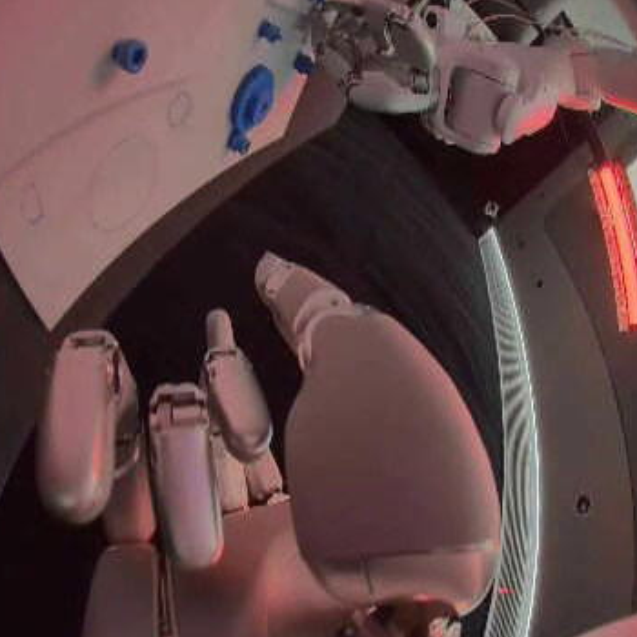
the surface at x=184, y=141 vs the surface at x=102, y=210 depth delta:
5 cm.
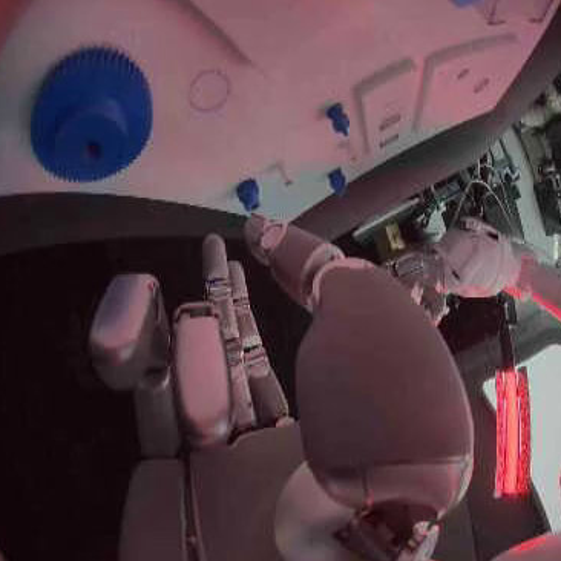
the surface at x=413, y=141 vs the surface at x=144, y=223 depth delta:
5 cm.
